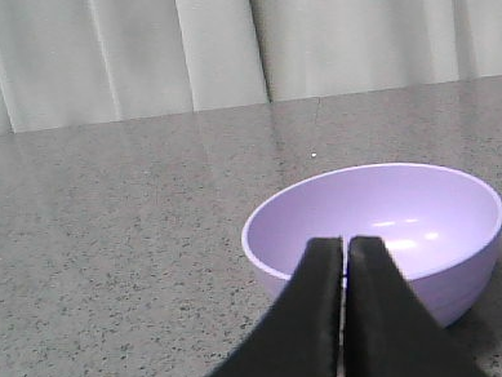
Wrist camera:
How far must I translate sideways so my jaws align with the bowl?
0.05 m right
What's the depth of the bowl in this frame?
about 0.37 m
